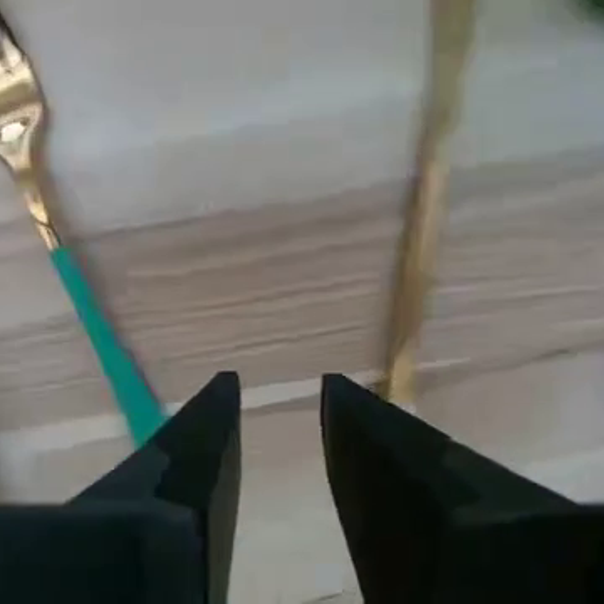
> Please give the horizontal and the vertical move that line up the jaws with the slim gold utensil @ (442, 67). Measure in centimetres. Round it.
5 centimeters right / 7 centimeters up
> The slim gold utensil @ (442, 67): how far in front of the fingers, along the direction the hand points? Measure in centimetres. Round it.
8 centimeters
